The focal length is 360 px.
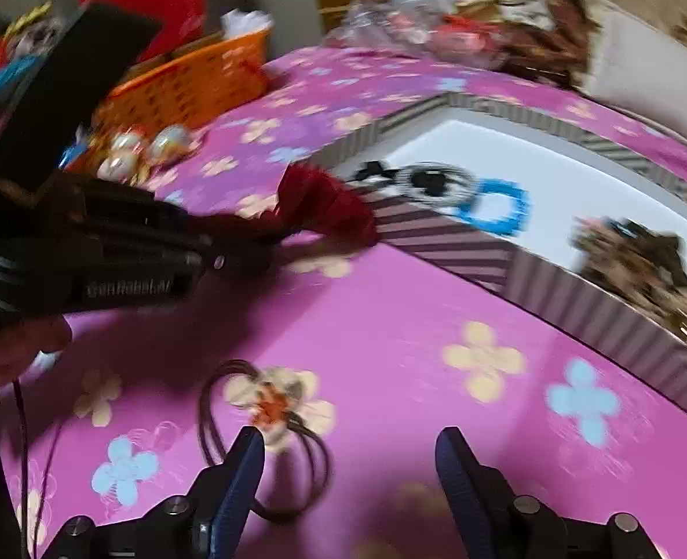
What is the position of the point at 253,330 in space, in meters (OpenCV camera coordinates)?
(-0.047, 0.025, 0.179)

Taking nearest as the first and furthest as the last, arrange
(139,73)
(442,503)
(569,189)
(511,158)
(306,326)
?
(442,503), (306,326), (569,189), (511,158), (139,73)

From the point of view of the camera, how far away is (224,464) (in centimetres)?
8.6

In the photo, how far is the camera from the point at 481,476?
0.257ft

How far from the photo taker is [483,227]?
0.666 feet

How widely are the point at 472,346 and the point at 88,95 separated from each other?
179 millimetres

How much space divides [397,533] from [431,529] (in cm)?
1.2

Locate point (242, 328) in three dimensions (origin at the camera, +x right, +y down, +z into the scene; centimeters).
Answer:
(-5.3, 2.5, 18.1)

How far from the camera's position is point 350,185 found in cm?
19.9

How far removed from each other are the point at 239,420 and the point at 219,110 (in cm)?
51.1

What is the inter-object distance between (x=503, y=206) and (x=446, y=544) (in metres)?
0.210

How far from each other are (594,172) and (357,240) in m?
0.242

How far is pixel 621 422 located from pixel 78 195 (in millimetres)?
266

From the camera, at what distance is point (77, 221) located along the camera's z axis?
0.107m

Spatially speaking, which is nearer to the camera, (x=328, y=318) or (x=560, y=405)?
(x=560, y=405)

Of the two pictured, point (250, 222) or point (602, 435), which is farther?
point (250, 222)

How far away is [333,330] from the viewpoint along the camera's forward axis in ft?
0.568

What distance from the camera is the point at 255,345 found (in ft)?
0.566

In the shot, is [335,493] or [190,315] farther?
[190,315]

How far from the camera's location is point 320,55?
0.681m

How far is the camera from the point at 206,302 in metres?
0.200

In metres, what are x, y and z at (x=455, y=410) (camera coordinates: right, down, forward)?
(0.047, 0.053, 0.135)

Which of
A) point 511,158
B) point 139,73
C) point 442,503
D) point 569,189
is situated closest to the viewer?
point 442,503
